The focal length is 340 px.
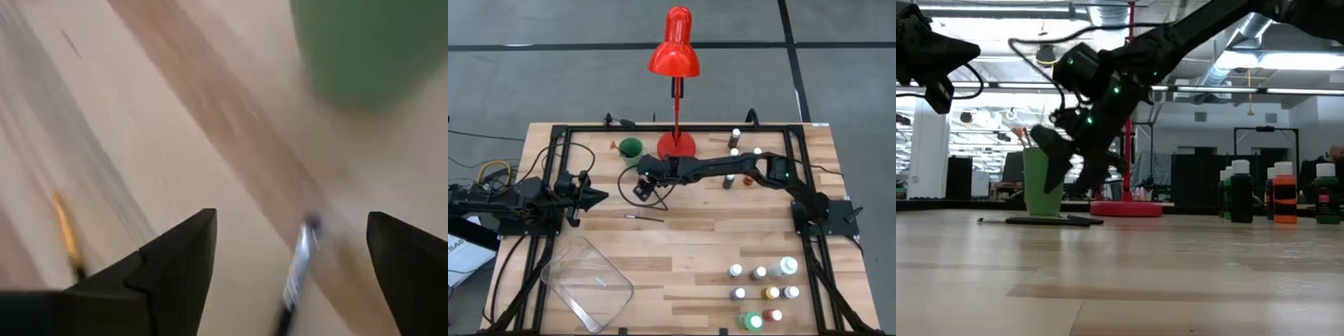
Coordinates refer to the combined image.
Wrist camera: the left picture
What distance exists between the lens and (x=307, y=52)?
13.5cm

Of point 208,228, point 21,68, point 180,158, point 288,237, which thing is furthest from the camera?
point 21,68

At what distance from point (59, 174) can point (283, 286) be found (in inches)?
4.84

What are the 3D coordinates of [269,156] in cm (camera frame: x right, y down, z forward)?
(2.2, -0.5, 15.9)

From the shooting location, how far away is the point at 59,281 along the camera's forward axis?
0.537ft

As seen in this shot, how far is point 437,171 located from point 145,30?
0.552 ft

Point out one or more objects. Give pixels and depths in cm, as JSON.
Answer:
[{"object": "thin brush", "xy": [295, 274], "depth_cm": 14.1}]

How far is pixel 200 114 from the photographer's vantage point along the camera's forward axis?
173 mm

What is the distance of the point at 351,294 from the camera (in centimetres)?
13.4

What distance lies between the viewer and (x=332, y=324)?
5.23 inches

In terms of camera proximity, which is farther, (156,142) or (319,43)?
(156,142)

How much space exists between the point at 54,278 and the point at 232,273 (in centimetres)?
8.3

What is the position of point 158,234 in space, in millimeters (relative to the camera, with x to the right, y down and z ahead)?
(-29, 30, 160)

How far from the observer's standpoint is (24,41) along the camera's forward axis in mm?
212

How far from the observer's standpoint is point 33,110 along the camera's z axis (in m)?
0.20

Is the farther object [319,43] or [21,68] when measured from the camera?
[21,68]

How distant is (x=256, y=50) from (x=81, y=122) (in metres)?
0.10

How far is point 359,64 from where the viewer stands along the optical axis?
115 mm
